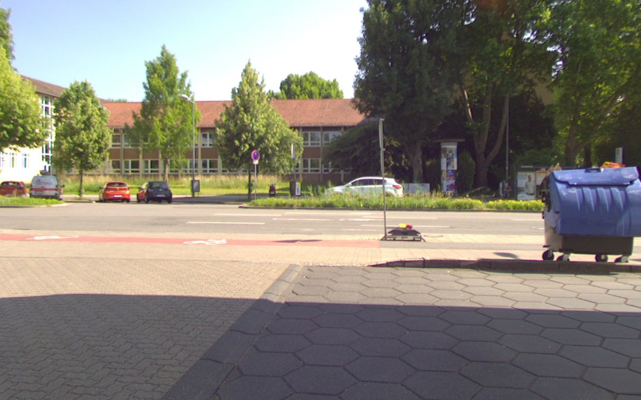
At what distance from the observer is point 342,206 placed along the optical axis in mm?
24539

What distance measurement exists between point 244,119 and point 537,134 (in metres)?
28.0

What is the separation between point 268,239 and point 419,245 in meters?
4.99

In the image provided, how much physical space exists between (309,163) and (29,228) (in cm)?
5137

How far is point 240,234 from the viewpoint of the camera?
17019 millimetres

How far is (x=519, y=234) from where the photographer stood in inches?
671

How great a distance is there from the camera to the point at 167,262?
9.28m

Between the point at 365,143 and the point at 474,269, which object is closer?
the point at 474,269

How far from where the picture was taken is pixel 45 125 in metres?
27.4

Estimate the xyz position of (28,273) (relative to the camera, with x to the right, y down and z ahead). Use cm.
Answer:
(-477, 116, 820)

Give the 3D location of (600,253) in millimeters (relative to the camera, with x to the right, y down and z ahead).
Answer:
(4232, 776, 7829)

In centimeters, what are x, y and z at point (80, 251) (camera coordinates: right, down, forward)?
(-547, 115, 1149)

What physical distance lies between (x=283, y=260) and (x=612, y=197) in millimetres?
5557

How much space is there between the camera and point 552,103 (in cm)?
4560

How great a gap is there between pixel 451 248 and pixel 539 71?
34.3m

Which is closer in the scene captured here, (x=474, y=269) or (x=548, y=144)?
(x=474, y=269)

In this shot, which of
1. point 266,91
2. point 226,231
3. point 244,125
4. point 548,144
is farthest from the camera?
point 548,144

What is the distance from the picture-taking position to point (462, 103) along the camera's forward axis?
46173mm

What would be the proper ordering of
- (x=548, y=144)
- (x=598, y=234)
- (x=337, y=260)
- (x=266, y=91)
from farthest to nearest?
(x=548, y=144) → (x=266, y=91) → (x=337, y=260) → (x=598, y=234)

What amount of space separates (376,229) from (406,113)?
66.7 ft

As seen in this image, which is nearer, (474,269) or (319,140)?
(474,269)

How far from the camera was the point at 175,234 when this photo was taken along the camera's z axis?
674 inches

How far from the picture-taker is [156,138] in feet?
160
